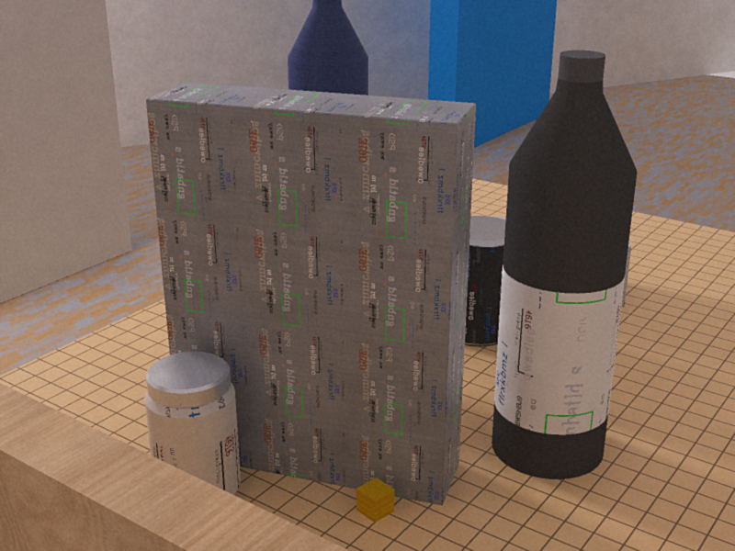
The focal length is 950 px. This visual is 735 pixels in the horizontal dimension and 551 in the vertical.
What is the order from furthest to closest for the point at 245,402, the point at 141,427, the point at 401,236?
the point at 141,427
the point at 245,402
the point at 401,236

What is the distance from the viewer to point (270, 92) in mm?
655

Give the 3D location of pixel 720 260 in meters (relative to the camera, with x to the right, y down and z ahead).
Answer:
(0.413, -0.018, 1.116)

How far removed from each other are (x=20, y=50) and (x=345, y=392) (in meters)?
1.937

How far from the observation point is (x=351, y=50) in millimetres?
1007

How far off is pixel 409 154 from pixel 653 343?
43.7 centimetres

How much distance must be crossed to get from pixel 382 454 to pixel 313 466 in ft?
0.191

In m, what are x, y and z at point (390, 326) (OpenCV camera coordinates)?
(0.015, 0.035, 0.648)

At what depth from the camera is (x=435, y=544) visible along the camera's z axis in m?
0.655

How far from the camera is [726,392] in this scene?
0.840 meters

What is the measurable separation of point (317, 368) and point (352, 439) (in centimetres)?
6.0

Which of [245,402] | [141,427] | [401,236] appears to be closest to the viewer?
[401,236]

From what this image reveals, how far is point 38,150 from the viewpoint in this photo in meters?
2.423

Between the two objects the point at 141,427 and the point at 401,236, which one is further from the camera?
the point at 141,427

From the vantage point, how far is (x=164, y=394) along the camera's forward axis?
0.646 metres

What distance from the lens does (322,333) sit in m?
0.667

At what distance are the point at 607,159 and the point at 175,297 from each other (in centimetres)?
31.9

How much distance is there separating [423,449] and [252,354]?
0.140 meters

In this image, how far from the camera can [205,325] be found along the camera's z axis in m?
0.694

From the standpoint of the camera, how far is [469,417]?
2.634ft

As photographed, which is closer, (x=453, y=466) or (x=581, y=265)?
(x=581, y=265)

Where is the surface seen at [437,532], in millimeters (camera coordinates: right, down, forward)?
(49, 179, 666)
